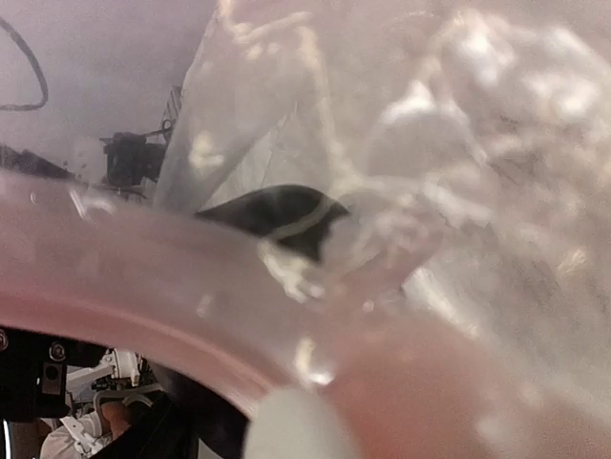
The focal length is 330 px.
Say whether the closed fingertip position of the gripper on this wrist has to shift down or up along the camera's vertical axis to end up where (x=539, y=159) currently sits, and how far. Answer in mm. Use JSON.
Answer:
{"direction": "up", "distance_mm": 85}

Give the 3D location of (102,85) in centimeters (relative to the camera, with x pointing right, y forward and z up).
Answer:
(-41.8, 57.6, 30.2)

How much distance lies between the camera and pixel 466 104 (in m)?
0.163

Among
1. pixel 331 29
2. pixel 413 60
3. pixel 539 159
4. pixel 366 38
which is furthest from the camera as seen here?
pixel 331 29

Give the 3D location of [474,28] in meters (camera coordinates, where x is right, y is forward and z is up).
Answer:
(0.105, 0.151, 0.118)

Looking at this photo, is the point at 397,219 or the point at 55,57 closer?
the point at 397,219

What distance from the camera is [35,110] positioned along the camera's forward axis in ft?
1.768

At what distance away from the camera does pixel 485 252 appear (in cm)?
15.7

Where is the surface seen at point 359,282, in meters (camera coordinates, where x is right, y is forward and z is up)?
(0.045, 0.236, -0.041)

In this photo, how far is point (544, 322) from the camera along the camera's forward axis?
0.419 ft

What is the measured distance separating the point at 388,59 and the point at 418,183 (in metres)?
0.092

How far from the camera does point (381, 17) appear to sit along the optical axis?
0.682ft

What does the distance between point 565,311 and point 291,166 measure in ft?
0.838

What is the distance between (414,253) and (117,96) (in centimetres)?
69.6

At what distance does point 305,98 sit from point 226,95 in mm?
177

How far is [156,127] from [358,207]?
65.7 cm

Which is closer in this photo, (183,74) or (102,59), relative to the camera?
(102,59)

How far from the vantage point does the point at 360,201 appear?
239mm

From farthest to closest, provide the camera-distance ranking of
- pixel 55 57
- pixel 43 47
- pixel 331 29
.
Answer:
pixel 55 57
pixel 43 47
pixel 331 29

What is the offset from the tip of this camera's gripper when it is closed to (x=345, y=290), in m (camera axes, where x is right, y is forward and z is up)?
(0.034, 0.146, 0.005)

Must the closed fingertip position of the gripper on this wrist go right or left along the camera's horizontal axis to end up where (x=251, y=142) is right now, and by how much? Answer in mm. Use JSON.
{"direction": "left", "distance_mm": 55}

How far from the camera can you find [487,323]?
0.154m

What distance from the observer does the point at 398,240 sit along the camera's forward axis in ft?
0.695

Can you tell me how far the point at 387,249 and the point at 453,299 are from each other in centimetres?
6.2

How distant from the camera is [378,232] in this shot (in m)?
0.226

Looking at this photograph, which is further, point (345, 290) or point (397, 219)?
point (345, 290)

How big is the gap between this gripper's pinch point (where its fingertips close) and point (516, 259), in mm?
126
